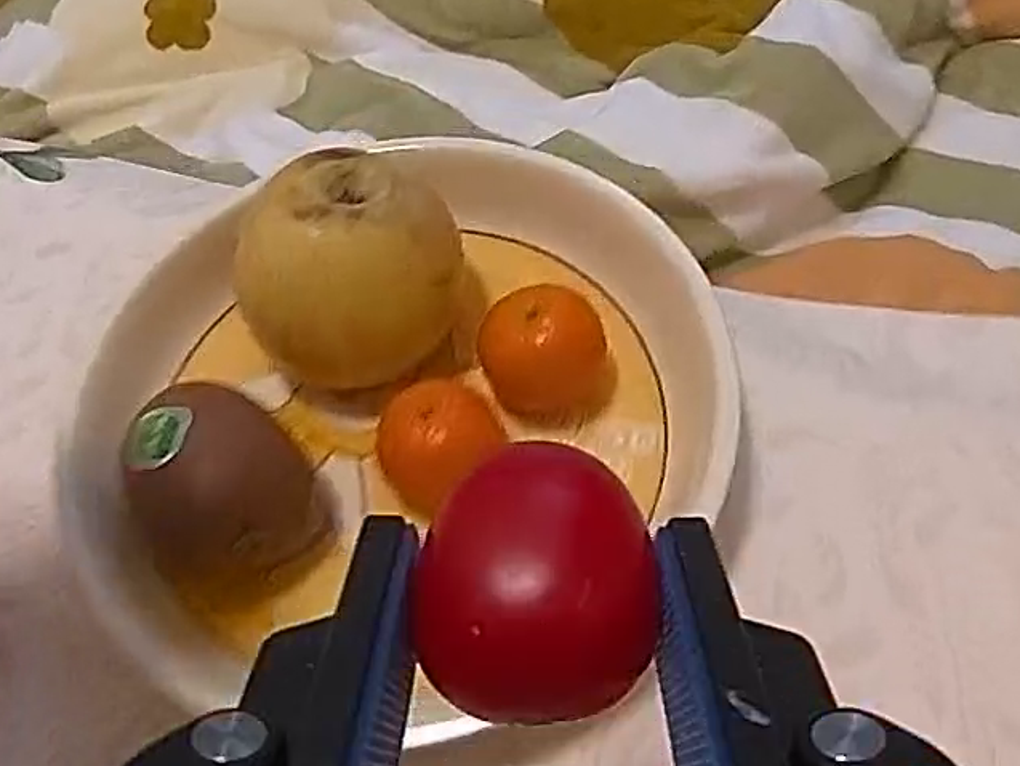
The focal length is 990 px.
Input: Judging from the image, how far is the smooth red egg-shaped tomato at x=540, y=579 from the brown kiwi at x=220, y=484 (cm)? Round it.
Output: 17 centimetres
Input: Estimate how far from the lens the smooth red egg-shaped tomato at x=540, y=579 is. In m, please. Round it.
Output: 0.10 metres
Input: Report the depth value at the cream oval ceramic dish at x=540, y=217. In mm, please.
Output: 328 millimetres
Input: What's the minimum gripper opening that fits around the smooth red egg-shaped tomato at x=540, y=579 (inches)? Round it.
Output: 1 inch
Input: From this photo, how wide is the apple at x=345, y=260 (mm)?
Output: 68 millimetres
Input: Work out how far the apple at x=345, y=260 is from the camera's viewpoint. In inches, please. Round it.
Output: 11 inches
